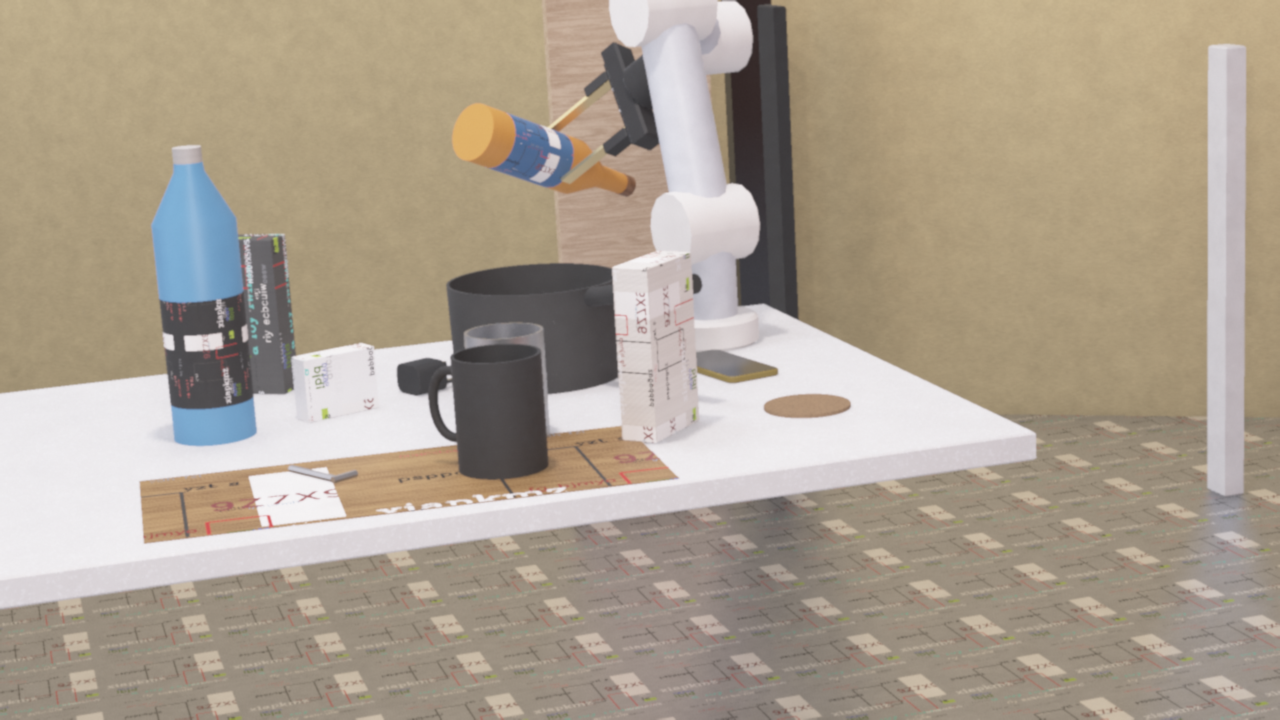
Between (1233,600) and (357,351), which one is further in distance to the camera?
(1233,600)

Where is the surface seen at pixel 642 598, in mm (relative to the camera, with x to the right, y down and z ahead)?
(5, 474, 4275)

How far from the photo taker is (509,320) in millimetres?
2393

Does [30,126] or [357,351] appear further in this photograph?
[30,126]

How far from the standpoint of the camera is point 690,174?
256.6 centimetres

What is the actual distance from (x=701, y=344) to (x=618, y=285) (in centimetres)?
43.4

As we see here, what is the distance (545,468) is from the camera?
2.101m

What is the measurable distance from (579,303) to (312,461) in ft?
1.259

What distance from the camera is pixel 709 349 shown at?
2573 mm

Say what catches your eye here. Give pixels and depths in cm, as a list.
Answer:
- box [335, 382]: 235.6 cm
- mug [495, 410]: 205.8 cm

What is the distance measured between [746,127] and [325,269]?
4.172 ft

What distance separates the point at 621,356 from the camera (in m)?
2.170

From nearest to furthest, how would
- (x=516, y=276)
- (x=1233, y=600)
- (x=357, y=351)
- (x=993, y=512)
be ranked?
1. (x=357, y=351)
2. (x=516, y=276)
3. (x=1233, y=600)
4. (x=993, y=512)

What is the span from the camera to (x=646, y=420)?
2.172 meters

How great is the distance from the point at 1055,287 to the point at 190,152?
353.0 cm

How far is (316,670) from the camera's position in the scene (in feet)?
13.058

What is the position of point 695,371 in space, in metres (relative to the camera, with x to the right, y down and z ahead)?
(0.058, 0.012, 2.238)

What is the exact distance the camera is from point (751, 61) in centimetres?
546.1
